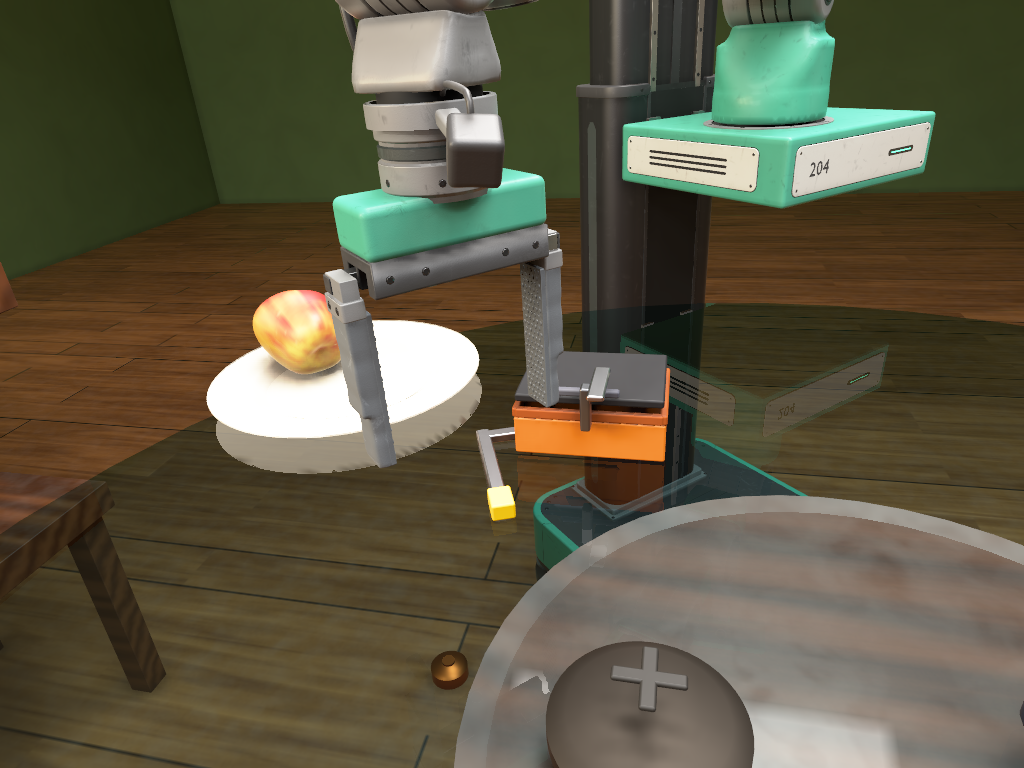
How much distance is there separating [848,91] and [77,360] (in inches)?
186.81

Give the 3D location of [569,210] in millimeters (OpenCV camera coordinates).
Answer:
(410, -1236, 4825)

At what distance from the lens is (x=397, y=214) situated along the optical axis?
0.34 meters

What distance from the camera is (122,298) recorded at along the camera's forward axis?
11.794ft

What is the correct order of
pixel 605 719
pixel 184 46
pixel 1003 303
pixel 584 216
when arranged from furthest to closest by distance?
1. pixel 184 46
2. pixel 1003 303
3. pixel 584 216
4. pixel 605 719

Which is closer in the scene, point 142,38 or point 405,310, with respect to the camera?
point 405,310

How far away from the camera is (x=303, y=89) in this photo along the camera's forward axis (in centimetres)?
529.2

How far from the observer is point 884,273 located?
3207 mm

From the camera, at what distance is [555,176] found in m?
5.16

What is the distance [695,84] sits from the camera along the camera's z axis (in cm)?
102.8

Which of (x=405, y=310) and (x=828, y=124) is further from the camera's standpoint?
(x=405, y=310)

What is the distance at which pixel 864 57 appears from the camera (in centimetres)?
438.3

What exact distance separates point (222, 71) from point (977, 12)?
529.5cm

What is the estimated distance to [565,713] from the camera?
0.33 metres

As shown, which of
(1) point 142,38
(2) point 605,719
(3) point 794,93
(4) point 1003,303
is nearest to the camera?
(2) point 605,719

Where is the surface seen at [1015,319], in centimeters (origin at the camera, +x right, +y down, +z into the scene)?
(195.7, -25.1, 263.3)

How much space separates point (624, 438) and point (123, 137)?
547.6cm

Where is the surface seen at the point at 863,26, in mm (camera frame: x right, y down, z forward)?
(2237, -2275, 4311)

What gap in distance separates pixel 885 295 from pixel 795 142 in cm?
255.1

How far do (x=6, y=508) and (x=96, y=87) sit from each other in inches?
181.48

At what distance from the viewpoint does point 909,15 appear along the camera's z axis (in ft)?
13.89

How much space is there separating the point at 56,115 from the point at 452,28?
516.8 centimetres

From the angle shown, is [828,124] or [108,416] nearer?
[828,124]
